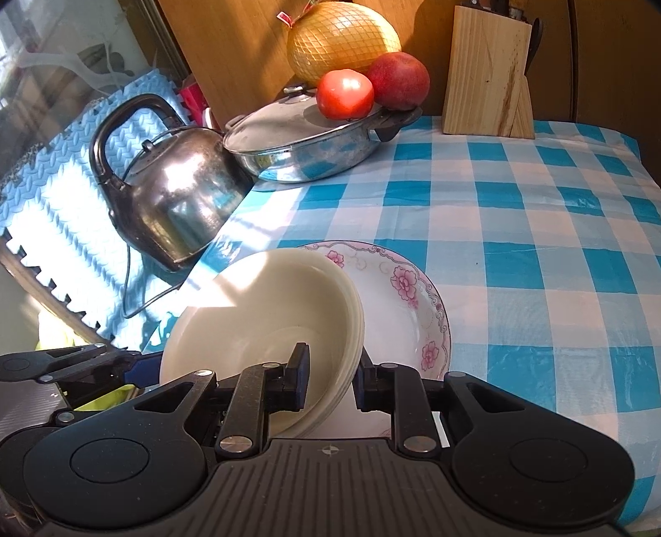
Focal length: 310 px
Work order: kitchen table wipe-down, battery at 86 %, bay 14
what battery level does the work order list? The work order lists the battery at 86 %.
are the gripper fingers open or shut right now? They're open, with a gap between the two fingers.
Assess if point (271, 73) is at a larger distance from the camera than the pink-flowered plate at (406, 303). yes
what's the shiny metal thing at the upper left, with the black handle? a kettle
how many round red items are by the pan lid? There are two round red items.
